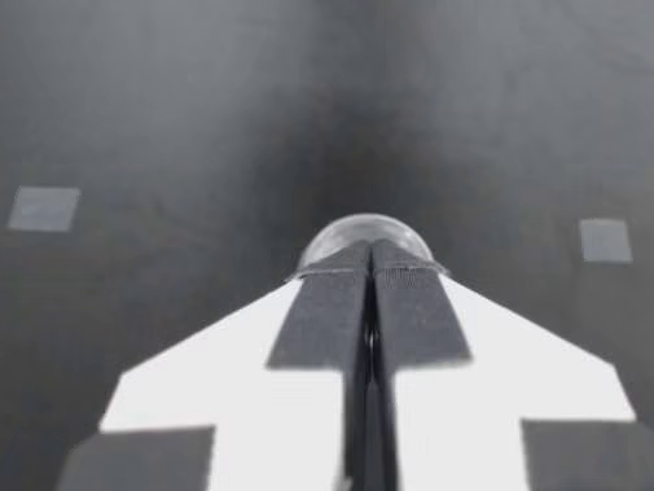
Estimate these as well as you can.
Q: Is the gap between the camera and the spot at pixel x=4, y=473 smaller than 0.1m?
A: No
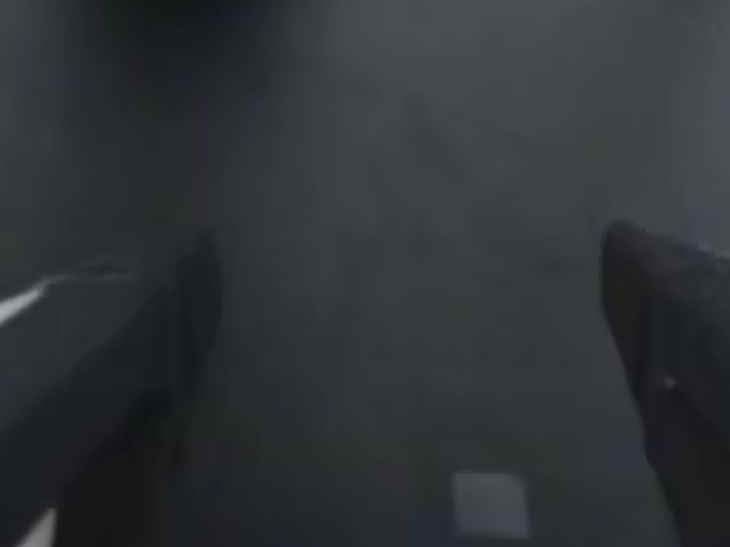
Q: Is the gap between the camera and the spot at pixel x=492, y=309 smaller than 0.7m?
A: Yes
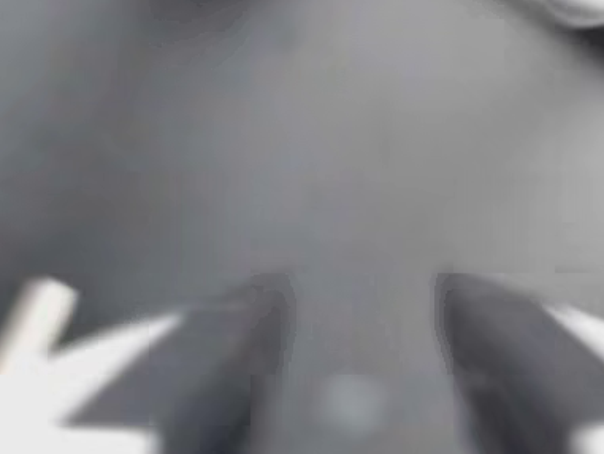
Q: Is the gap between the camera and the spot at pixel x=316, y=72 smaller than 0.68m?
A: Yes
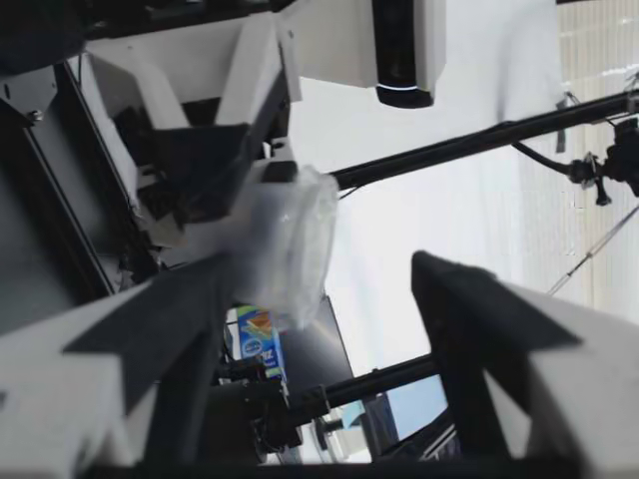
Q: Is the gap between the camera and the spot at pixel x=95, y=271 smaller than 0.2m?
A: No
